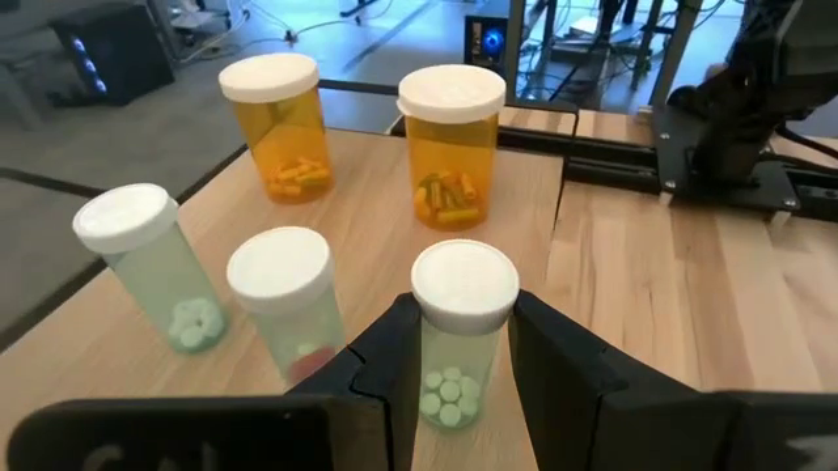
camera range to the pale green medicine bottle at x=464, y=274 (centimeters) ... 10.2
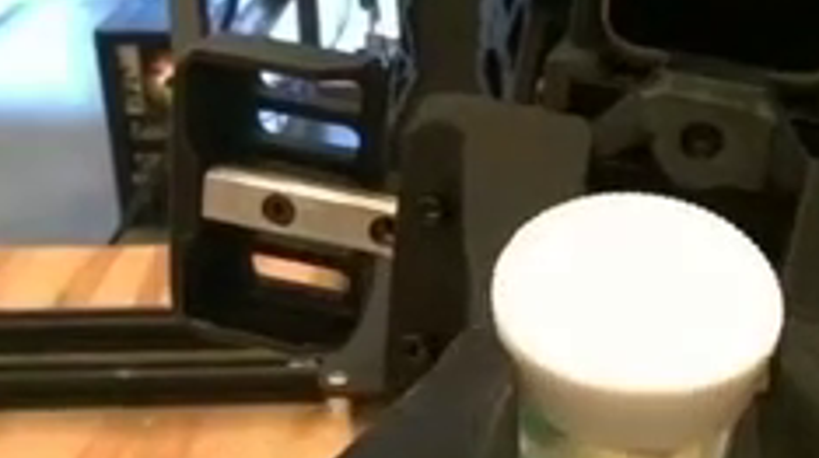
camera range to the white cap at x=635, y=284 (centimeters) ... 10.1
